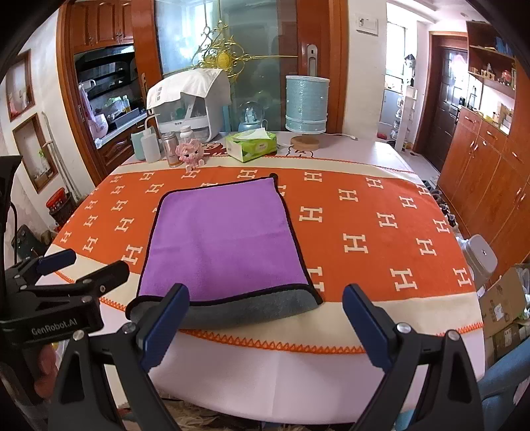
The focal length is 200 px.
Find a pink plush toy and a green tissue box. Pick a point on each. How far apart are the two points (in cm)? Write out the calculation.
Pink plush toy: pixel (190, 152), depth ≈ 54.0 cm
Green tissue box: pixel (247, 150), depth ≈ 55.2 cm
Difference across the image ≈ 16.9 cm
Depth difference = 55.2 - 54.0 = 1.2 cm
Total distance = √(difference across the image² + depth difference²) = √(16.9² + 1.2²) = 16.9 cm
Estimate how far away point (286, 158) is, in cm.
58.7
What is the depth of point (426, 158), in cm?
226.5
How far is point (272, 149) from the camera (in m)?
0.607
